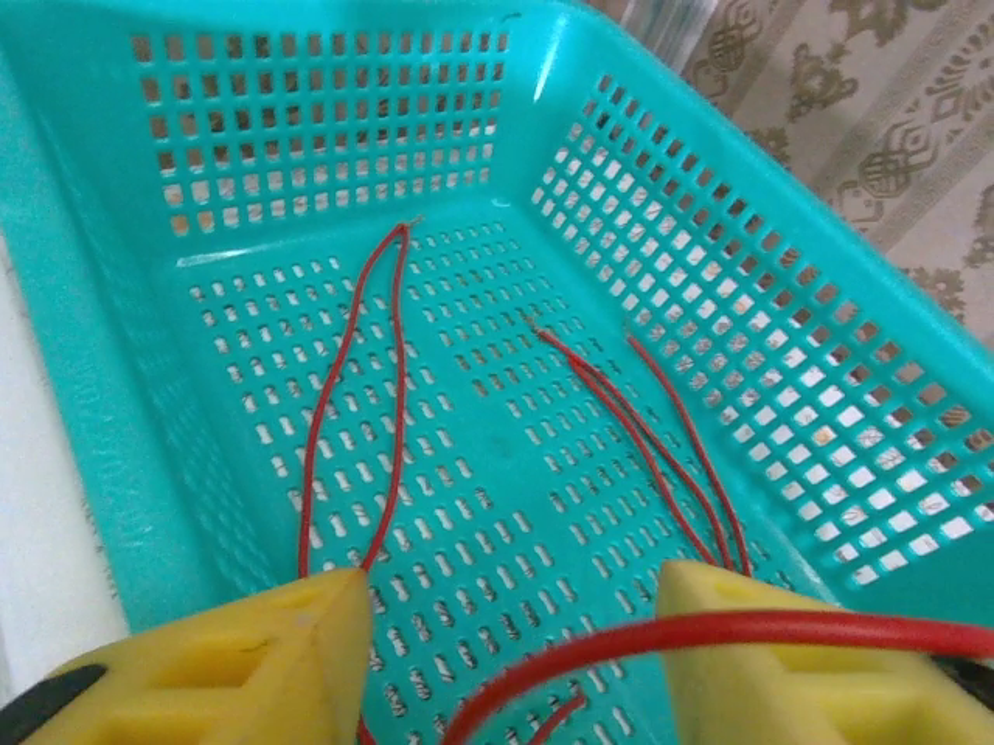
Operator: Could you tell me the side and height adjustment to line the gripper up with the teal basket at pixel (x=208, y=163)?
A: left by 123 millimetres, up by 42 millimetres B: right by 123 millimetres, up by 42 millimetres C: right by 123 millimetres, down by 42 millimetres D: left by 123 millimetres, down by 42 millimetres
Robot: A
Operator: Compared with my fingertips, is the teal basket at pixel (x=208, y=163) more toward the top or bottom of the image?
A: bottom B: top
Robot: B
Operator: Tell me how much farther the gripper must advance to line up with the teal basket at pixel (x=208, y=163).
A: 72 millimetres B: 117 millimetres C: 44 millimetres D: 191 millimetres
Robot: D
